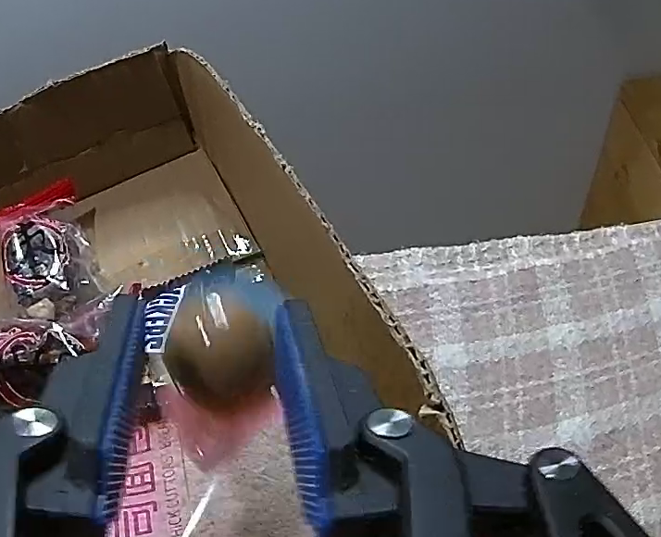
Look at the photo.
Point (x=477, y=18) sits 576 millimeters from the camera.
In this image, the depth of the cardboard box near (x=275, y=178) is roughly 194 millimeters.
From the lens, the blurred egg packet near (x=219, y=349) is about 120 millimeters away.
Point (x=34, y=233) sits 215 millimeters from the camera.
The camera sees point (x=646, y=469) at a depth of 176 millimeters.
Point (x=646, y=469) lies at a distance from the blurred egg packet near (x=219, y=349) of about 162 millimeters.
Point (x=604, y=371) appears at a camera distance of 199 millimeters.
